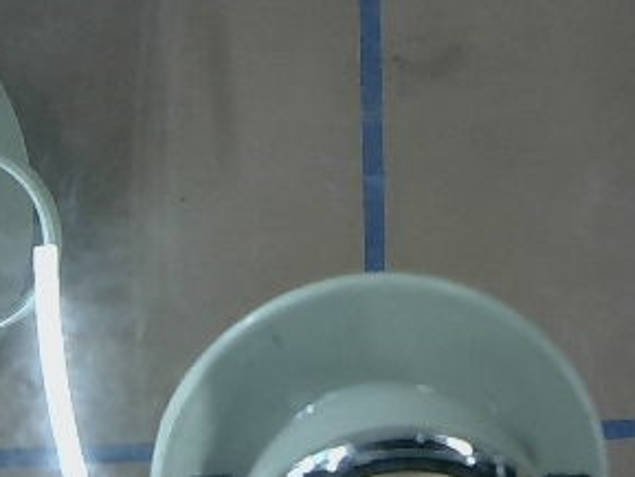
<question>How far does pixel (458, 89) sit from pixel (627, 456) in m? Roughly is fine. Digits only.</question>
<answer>0.19</answer>
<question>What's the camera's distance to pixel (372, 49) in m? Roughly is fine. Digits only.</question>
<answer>0.47</answer>
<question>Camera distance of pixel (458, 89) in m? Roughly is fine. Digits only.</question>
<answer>0.48</answer>
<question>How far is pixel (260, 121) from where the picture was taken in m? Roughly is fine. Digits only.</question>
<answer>0.48</answer>
